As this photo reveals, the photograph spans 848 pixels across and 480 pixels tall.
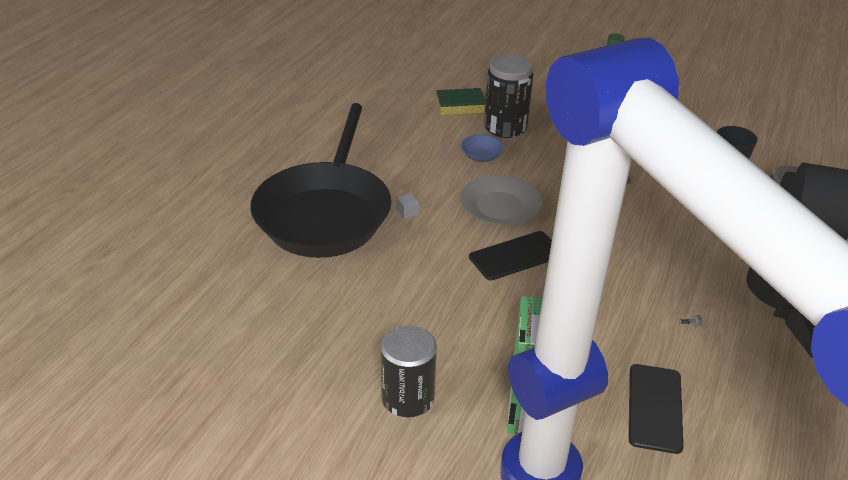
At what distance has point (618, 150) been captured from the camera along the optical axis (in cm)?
76.6

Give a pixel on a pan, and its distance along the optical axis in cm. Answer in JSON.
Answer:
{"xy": [322, 203], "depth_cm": 155.2}

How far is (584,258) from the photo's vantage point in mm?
845

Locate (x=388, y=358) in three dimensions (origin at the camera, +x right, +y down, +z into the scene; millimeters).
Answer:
(-46, 153, 1126)

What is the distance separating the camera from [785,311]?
1.150 meters

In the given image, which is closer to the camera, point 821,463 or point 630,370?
point 821,463

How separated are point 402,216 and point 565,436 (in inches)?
23.97

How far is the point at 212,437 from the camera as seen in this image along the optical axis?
1.154 metres

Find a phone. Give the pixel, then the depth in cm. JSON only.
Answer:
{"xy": [512, 255], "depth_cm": 144.6}

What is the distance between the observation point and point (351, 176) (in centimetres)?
157.5

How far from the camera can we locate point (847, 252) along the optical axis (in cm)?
62.1

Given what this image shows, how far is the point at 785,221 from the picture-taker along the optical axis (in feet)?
2.094

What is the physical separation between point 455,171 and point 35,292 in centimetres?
75.6

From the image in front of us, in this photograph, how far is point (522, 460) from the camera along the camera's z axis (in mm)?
1080

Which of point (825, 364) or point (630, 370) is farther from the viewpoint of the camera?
point (630, 370)

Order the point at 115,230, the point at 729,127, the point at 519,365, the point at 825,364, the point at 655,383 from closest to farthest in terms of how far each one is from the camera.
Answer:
the point at 825,364, the point at 519,365, the point at 655,383, the point at 115,230, the point at 729,127

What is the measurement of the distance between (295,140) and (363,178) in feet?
0.746

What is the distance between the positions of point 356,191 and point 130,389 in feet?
1.793

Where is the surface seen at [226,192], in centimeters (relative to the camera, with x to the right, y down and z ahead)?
(-35.8, -8.6, 157.9)
